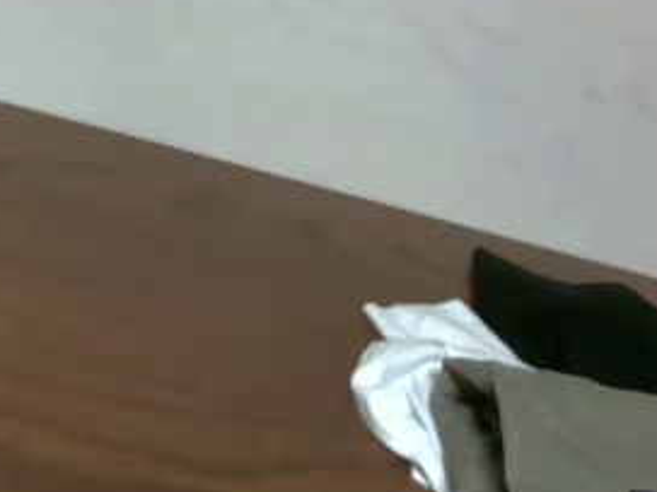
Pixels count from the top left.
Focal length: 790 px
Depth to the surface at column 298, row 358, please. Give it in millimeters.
427 millimeters

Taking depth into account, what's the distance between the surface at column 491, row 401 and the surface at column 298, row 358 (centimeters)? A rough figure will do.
11 centimeters

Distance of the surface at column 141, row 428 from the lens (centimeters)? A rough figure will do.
34 centimeters

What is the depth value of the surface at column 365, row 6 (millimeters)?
573 millimeters

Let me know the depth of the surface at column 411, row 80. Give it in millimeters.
603 millimeters

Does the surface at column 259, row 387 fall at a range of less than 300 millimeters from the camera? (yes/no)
no

